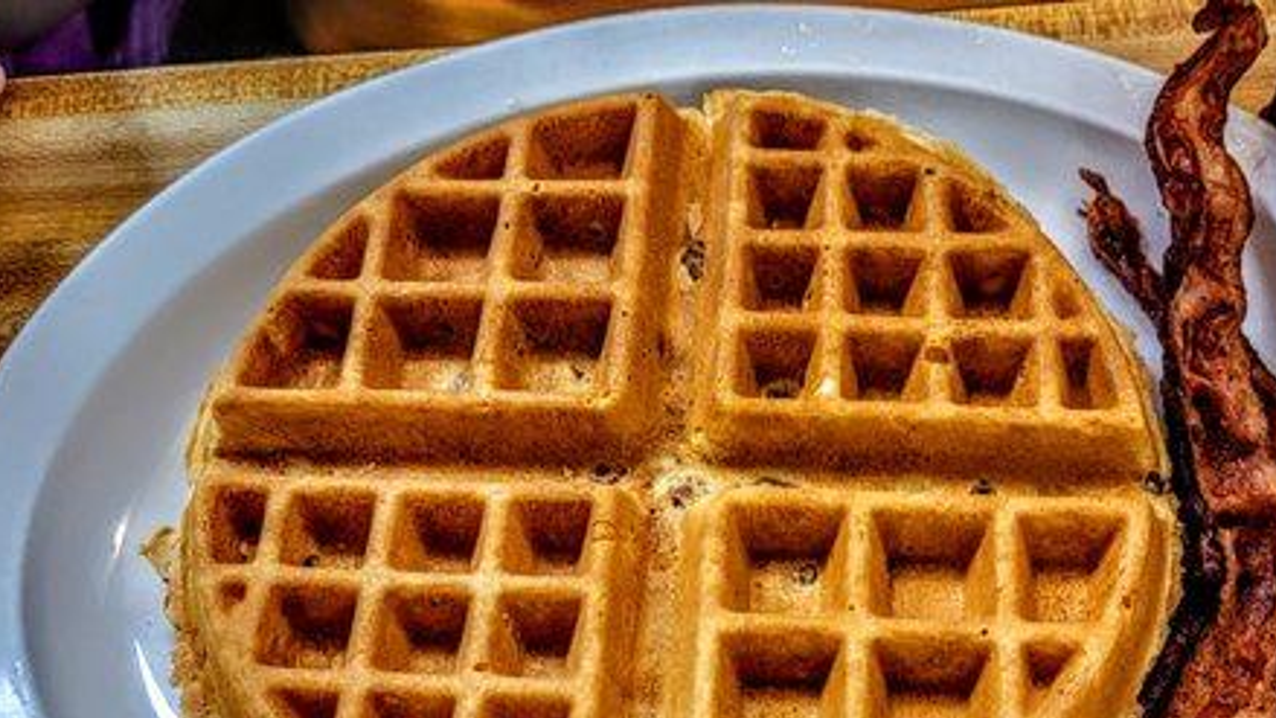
the waffle edge crust depth estimate	0.511 m
